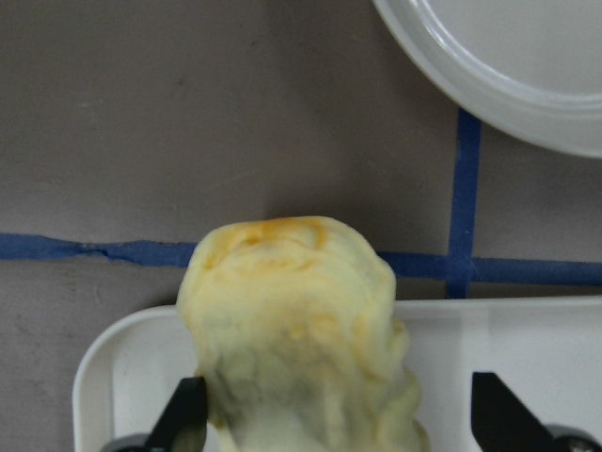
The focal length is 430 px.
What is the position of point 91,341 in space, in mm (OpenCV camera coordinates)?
(-83, 46, 168)

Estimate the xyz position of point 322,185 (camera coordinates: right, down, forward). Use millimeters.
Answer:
(6, -15, 171)

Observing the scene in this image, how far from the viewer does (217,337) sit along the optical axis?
0.13 meters

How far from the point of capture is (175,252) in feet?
0.55

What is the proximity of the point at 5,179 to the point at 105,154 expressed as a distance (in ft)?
0.13

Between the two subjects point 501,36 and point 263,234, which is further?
point 501,36

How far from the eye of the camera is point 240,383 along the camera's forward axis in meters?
0.13

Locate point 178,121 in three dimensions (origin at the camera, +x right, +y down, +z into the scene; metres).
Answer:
(-0.049, -0.039, 0.166)

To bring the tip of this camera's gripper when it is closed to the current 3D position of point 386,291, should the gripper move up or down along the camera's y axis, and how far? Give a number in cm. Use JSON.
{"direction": "up", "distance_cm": 3.9}

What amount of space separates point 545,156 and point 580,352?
0.274 ft

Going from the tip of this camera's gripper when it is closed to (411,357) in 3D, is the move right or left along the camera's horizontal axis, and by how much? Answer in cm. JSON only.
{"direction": "right", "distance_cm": 3.2}

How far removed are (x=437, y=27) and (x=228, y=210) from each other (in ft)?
0.35

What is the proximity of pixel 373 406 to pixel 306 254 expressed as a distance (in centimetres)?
4.9

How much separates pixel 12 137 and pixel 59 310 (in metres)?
0.07

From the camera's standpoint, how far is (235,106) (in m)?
0.17

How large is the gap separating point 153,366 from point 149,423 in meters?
0.02

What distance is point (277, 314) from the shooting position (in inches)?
4.97

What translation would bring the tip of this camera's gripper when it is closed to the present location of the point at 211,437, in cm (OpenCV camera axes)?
(-4.8, 2.4, 1.0)

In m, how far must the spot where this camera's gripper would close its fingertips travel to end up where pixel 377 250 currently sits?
0.05

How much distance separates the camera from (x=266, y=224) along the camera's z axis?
0.14 meters

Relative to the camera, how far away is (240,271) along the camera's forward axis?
0.13m

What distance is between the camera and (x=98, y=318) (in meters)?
0.17

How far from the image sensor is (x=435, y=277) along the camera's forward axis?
0.18 metres

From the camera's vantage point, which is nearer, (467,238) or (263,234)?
(263,234)
